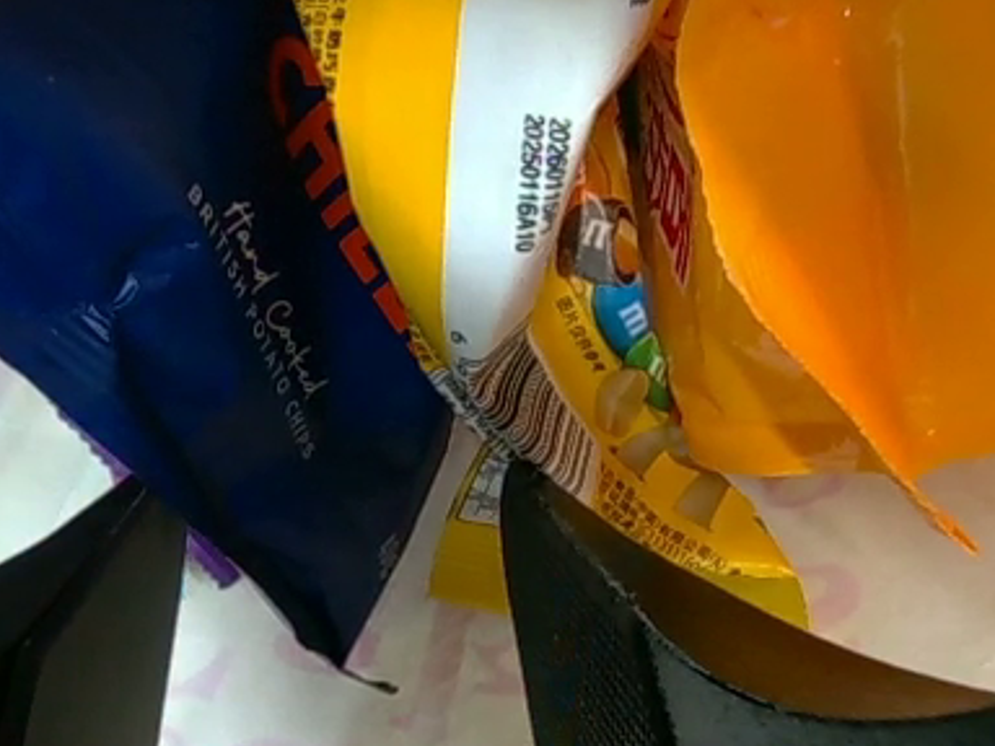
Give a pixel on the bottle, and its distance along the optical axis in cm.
Not visible
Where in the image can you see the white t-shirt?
Not in this picture
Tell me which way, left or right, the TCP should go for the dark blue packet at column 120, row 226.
left
